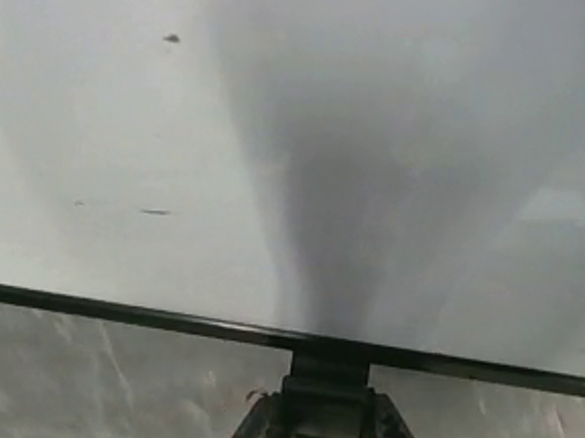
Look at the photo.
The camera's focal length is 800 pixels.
Between the point at (47, 327) and the point at (559, 232), the more distant from the lens is the point at (47, 327).
In this image, the depth of the point at (147, 436) is roughly 0.17 meters.
From the camera's viewpoint, the closer of the point at (161, 400) and the point at (583, 290) is the point at (583, 290).
